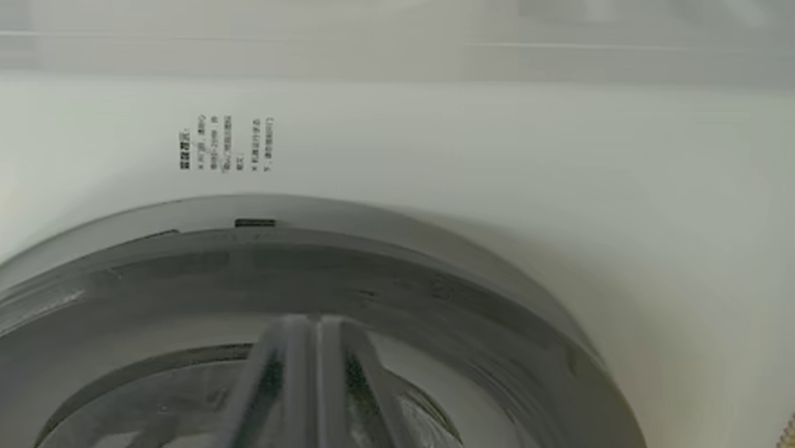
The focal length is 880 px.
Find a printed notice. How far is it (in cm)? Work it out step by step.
Pixel: (226, 143)
Endpoints: (176, 143), (275, 143)
Span in the image = 275 - 176 = 99 px
Real span ≈ 4.7 cm
Distance from the camera = focal length × real span / span in the image = 880 × 4.7 / 99 = 41.8 cm
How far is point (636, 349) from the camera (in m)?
0.488
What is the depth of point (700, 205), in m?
0.441
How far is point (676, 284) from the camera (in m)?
0.466
